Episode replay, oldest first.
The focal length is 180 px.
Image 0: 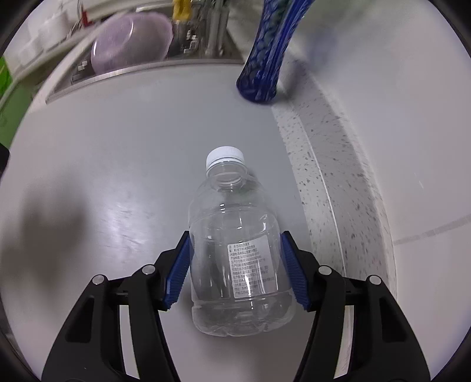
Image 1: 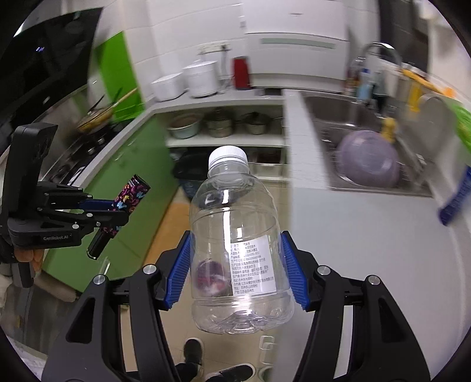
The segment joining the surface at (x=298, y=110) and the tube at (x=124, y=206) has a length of 72.1 centimeters.
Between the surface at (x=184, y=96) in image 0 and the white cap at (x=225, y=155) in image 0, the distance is 12.6 centimeters.
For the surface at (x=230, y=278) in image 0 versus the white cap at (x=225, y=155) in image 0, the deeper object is the white cap at (x=225, y=155) in image 0.
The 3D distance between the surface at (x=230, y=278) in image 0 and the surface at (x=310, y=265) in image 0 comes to 4.3 centimeters.
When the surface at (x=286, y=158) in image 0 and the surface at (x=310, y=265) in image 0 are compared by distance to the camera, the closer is the surface at (x=310, y=265) in image 0.
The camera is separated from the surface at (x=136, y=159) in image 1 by 103.6 centimeters.
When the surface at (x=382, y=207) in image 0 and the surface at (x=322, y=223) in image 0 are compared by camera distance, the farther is the surface at (x=322, y=223) in image 0.
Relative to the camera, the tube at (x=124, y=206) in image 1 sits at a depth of 18.0 centimeters.
